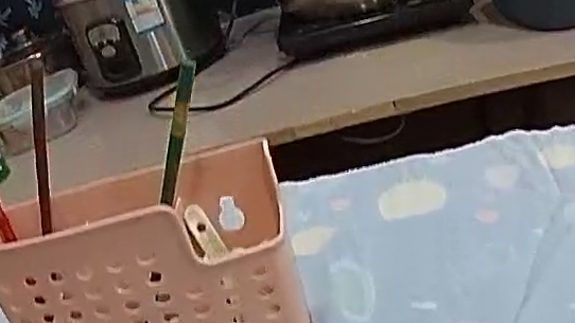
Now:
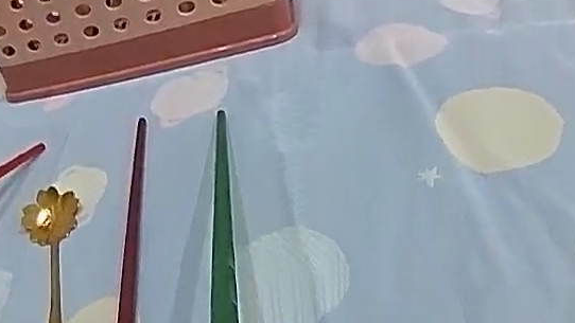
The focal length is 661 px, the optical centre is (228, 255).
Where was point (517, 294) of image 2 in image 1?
out of view
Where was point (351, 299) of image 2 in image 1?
out of view
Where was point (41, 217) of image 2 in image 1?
out of view
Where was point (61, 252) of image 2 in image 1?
out of view
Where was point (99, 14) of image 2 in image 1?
out of view
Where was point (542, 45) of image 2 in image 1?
out of view
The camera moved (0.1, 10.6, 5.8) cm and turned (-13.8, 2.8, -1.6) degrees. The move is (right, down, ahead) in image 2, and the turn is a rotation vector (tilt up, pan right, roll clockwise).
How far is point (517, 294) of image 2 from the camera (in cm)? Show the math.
Same point in image 1: out of view, so can't triangulate
Depth by eye ≈ 19.9 cm
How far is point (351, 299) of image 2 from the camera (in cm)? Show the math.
Same point in image 1: out of view, so can't triangulate
Depth by eye ≈ 21.9 cm
